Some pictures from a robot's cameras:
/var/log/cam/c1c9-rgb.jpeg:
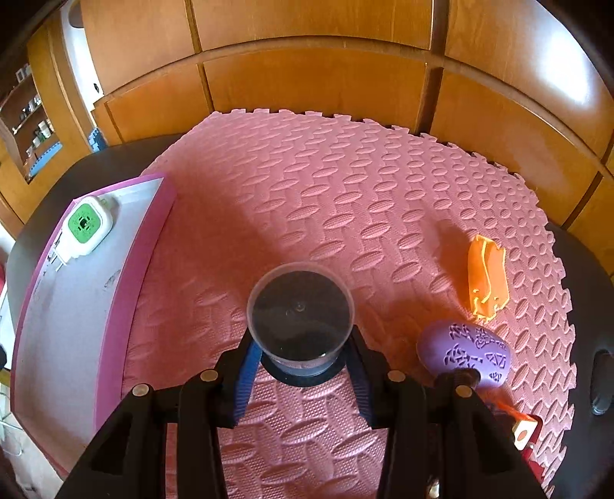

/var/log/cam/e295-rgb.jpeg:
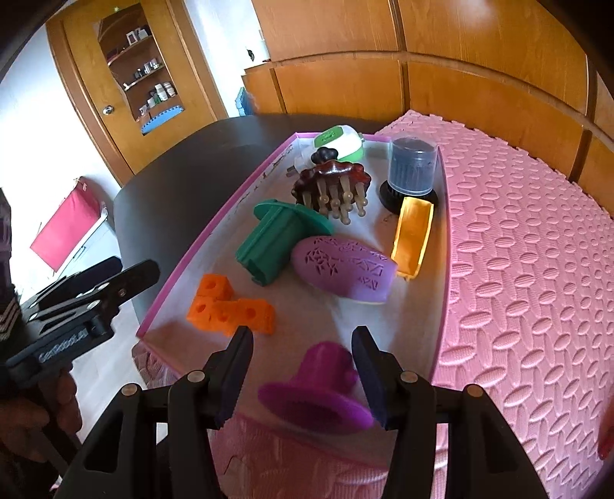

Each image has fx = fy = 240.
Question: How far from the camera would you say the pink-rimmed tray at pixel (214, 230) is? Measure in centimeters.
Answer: Approx. 20.1 centimeters

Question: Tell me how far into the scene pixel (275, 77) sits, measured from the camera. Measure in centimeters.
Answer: Approx. 51.5 centimeters

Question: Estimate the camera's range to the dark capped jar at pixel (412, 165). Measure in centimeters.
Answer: Approx. 16.1 centimeters

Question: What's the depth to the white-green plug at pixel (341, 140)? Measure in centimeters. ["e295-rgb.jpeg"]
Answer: Approx. 20.5 centimeters

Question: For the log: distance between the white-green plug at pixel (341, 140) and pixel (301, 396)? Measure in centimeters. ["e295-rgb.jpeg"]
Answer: Approx. 21.7 centimeters

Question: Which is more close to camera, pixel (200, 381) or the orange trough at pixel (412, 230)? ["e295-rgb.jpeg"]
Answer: Pixel (200, 381)

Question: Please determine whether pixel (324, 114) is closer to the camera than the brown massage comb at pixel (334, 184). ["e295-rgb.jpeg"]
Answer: No

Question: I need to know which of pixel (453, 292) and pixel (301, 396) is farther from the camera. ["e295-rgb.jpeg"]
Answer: Pixel (453, 292)

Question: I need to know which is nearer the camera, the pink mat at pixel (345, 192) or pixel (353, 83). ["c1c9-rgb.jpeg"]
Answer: The pink mat at pixel (345, 192)

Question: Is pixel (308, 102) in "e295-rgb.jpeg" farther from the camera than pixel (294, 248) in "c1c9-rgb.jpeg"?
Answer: Yes

